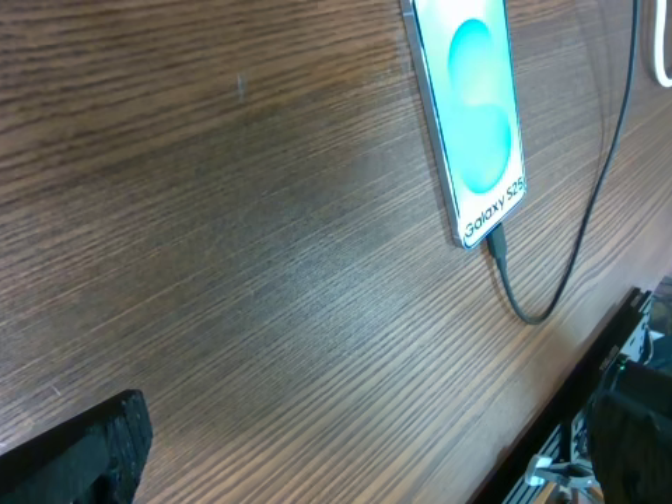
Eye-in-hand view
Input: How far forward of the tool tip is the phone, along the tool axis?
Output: 6.9 inches
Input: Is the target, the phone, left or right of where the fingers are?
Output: right
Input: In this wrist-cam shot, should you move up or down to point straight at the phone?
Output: up
